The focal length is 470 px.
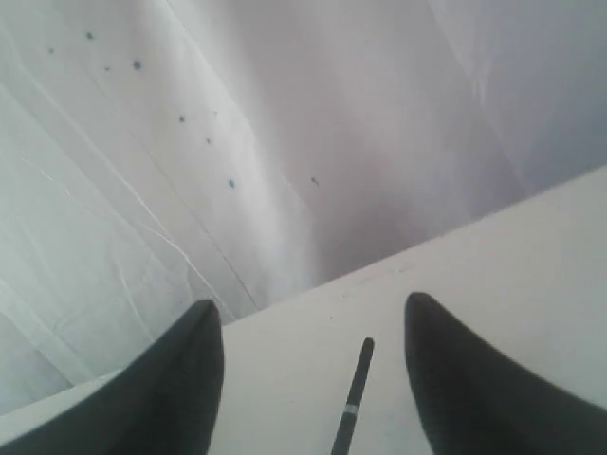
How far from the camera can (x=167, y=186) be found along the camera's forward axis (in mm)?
660

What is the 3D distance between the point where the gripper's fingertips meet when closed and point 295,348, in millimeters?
382

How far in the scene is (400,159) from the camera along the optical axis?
0.572 meters

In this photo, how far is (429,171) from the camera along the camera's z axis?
0.573 meters

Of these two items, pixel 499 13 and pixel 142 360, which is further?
pixel 499 13

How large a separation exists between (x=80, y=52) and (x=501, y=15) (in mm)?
493

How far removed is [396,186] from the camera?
58.8 centimetres

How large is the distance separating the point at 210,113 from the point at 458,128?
304mm

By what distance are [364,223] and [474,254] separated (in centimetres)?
18.8

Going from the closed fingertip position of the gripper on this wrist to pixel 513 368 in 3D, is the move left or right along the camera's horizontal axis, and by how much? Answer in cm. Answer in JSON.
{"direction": "right", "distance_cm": 3.5}

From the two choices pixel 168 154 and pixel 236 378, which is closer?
pixel 236 378

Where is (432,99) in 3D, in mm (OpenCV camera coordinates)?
(147, -123, 534)

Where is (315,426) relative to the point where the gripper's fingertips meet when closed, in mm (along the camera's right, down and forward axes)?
(9, 142, 259)

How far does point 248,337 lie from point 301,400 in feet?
0.517

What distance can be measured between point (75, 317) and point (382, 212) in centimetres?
56.2

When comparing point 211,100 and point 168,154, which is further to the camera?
point 168,154

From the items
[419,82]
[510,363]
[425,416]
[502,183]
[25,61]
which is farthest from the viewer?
[25,61]

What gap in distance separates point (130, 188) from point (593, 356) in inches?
22.88

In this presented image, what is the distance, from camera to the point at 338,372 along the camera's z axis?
0.418m

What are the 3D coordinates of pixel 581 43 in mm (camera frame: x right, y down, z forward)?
(288, -169, 486)

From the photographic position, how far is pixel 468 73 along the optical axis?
0.516 meters

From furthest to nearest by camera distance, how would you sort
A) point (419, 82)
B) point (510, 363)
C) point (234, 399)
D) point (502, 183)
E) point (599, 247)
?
point (502, 183)
point (419, 82)
point (234, 399)
point (599, 247)
point (510, 363)

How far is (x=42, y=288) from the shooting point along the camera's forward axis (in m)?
0.789

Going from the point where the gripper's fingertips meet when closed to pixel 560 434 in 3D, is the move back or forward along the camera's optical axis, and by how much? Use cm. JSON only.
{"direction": "back", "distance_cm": 6.0}

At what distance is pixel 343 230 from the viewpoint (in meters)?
0.628

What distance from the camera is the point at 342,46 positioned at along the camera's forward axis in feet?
1.720

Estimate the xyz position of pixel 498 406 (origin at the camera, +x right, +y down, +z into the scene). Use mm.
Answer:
(29, 29, 69)
